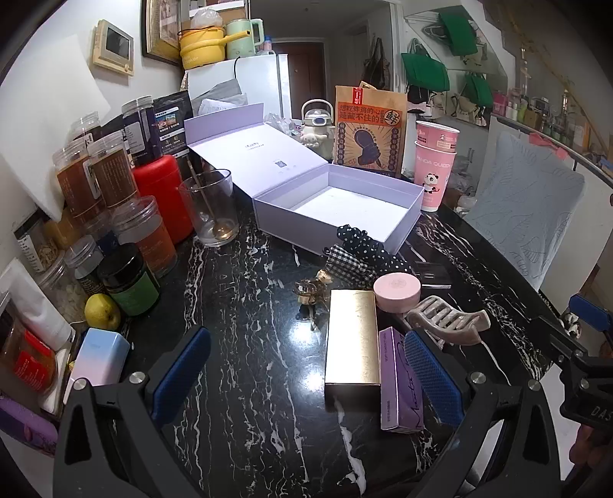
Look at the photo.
### Note to self: check how much farther the spot at pixel (354, 73) is from the camera than the gold box at (353, 341). Answer in centimeters.
About 205.6 centimeters.

### How far does the purple box at (396, 383) lie from the point of view of this shot, in centimeters?
About 15.0 centimeters.

### How far off is the red canister at (165, 199) from whoever took this picture, in centimeters?
About 32.7 centimeters.

### What depth would a depth sensor at the camera report for the pink round compact at (396, 293), in centimeters?
About 21.4 centimeters.

### Would the open lilac box at (402, 226) be farther from the viewpoint than the spot at pixel (494, 328)? (yes/no)
Yes.

